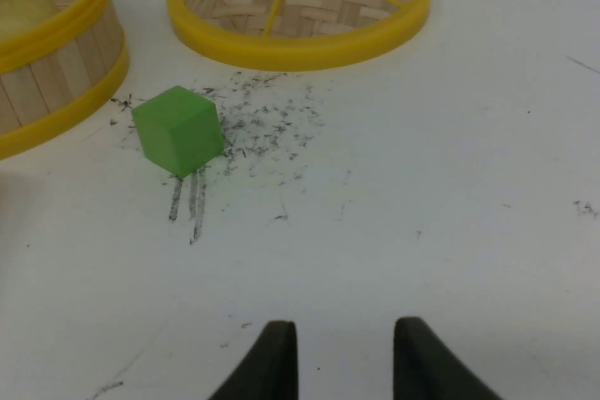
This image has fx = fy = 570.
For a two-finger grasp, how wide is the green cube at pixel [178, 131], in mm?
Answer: The green cube at pixel [178, 131]: about 52 mm.
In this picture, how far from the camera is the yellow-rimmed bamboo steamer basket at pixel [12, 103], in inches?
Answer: I'd say 13.2 in.
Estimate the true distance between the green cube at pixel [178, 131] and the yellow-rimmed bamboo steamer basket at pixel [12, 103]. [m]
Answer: ~0.106 m
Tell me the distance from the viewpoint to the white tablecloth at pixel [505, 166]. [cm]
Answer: The camera is 32.9 cm from the white tablecloth at pixel [505, 166].
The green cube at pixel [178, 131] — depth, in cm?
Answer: The green cube at pixel [178, 131] sits about 31.3 cm away.
